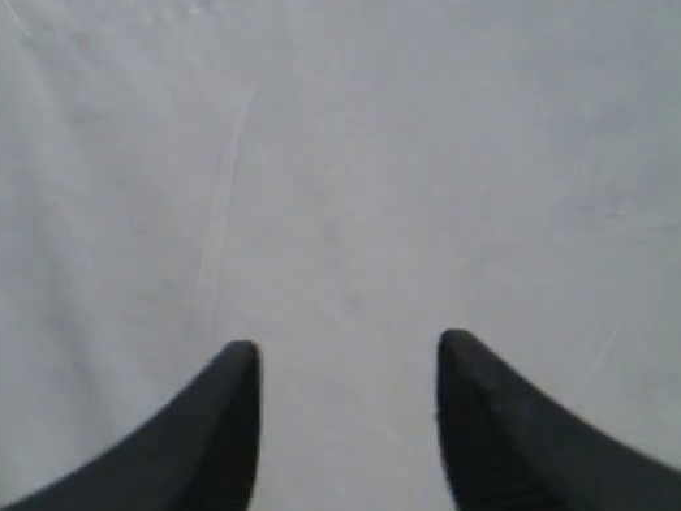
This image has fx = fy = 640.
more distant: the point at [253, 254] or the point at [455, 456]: The point at [253, 254].
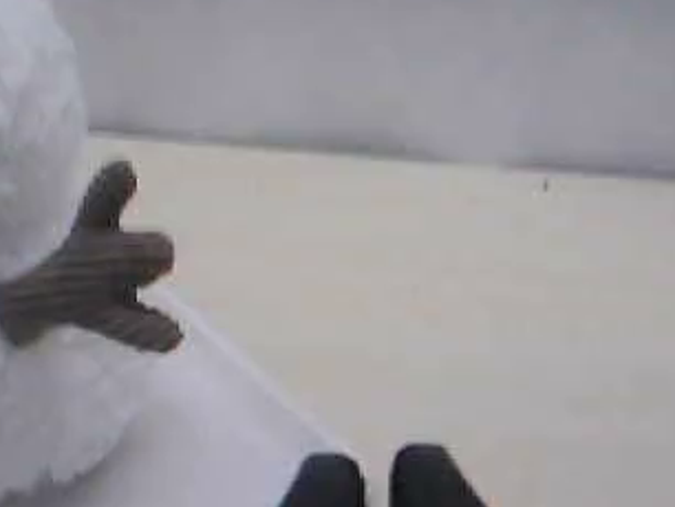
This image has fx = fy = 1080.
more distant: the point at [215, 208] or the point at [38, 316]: The point at [215, 208].
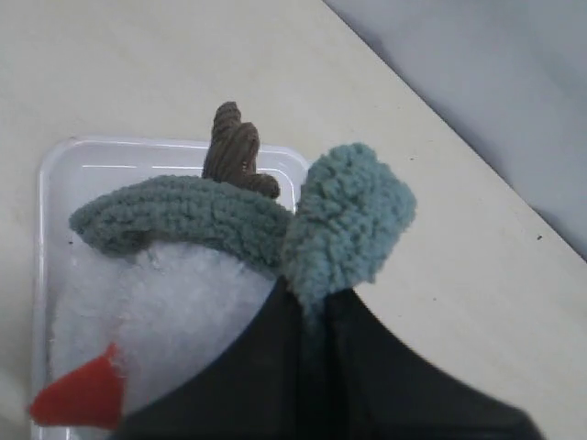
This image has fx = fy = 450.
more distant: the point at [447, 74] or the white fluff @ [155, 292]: The point at [447, 74].
